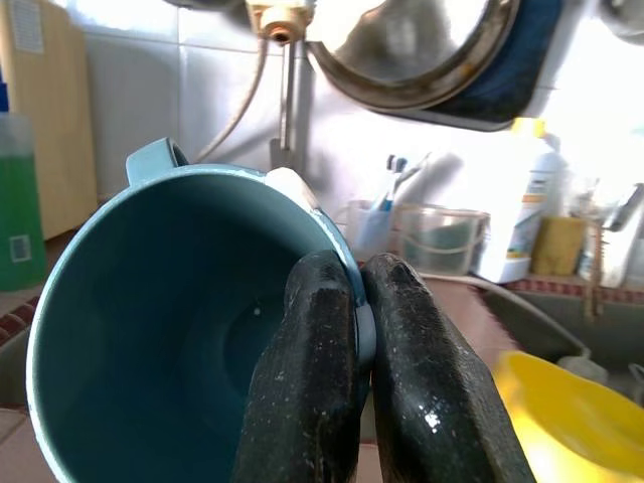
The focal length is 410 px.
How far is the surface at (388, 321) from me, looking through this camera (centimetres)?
Around 6.2 centimetres.
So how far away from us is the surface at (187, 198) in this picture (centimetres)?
I'd say 9.2 centimetres.
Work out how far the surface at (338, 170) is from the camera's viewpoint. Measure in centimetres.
It's roughly 60.5 centimetres from the lens.
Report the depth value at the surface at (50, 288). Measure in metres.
Estimated at 0.080 metres.
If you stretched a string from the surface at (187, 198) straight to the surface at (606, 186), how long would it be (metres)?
Best guess: 0.625 metres.
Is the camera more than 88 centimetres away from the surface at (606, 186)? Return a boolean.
False
